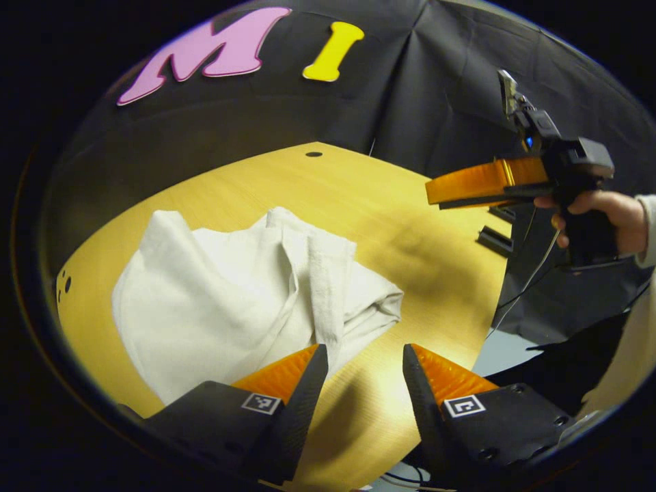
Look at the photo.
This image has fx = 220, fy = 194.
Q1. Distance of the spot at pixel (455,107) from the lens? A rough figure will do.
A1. approx. 26in

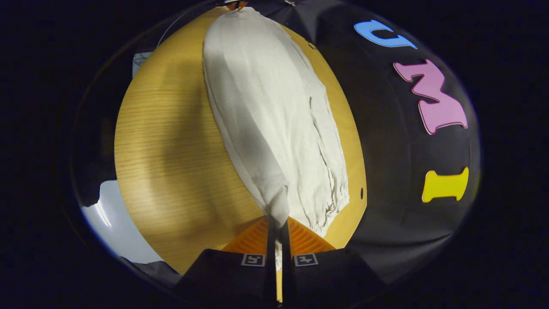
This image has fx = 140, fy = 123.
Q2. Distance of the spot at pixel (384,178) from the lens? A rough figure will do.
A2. approx. 20in

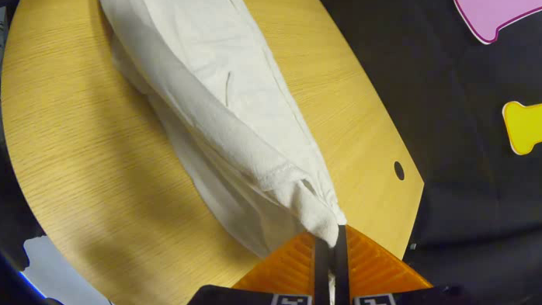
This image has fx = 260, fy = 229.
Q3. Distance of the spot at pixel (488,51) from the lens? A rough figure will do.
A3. approx. 13in

